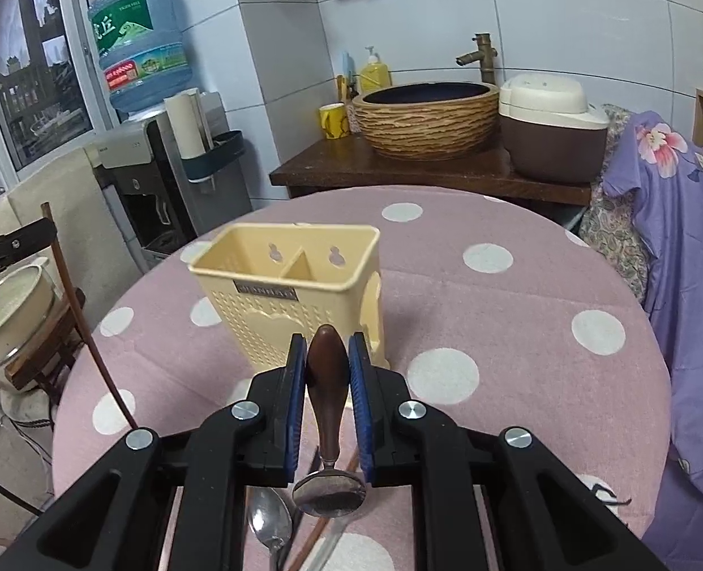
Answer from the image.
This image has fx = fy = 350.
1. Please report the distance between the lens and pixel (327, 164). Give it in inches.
Approximately 33.7 in
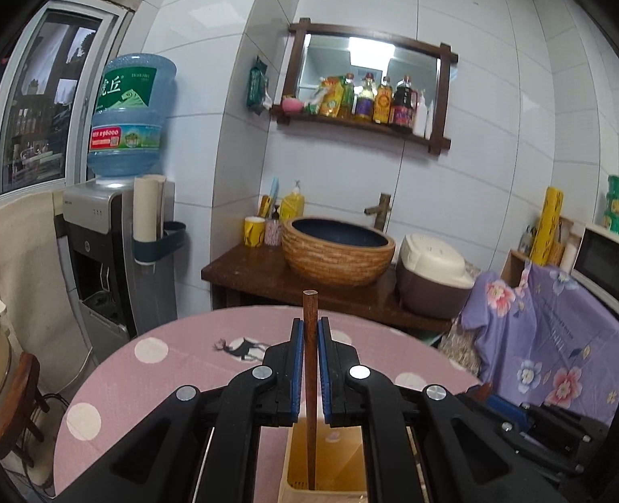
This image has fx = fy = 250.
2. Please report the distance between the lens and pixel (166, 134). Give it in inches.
Approximately 26.3 in
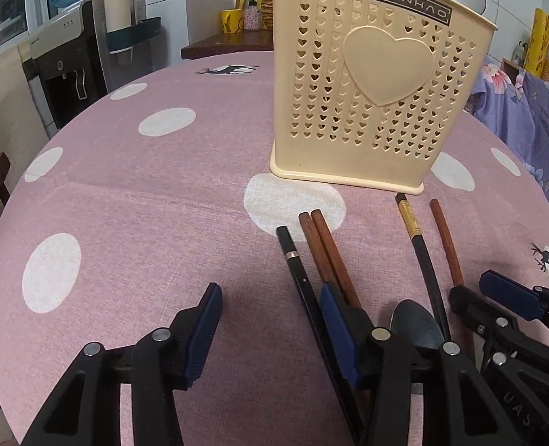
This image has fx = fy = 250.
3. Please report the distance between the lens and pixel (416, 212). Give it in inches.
Approximately 6.7 in
